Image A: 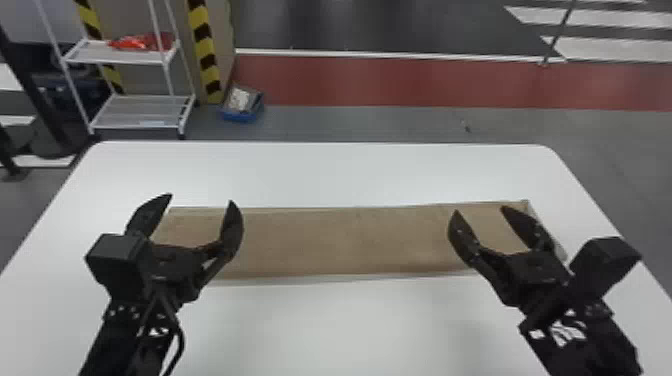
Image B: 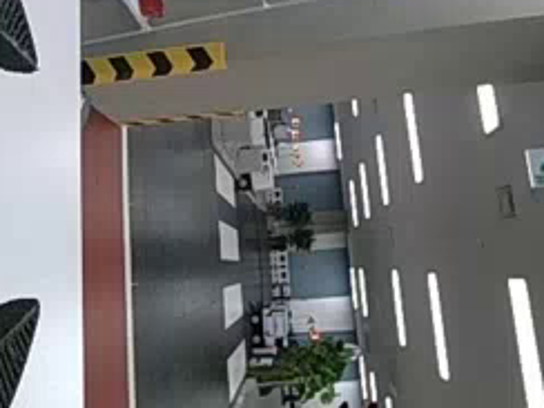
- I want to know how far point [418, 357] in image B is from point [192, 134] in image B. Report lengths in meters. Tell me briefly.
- Approximately 4.85 metres.
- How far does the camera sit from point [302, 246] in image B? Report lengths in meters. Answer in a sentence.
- I'd estimate 10.58 metres.
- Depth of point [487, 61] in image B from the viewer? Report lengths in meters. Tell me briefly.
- Roughly 2.49 metres from the viewpoint.
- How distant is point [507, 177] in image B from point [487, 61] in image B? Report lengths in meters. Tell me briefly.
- 1.71 metres or so.
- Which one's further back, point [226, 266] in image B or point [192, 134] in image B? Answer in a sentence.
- Point [226, 266] in image B is more distant.
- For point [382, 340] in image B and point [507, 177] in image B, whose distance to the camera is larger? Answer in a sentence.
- That's point [382, 340] in image B.
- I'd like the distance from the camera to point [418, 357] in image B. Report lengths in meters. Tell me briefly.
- 7.62 metres.
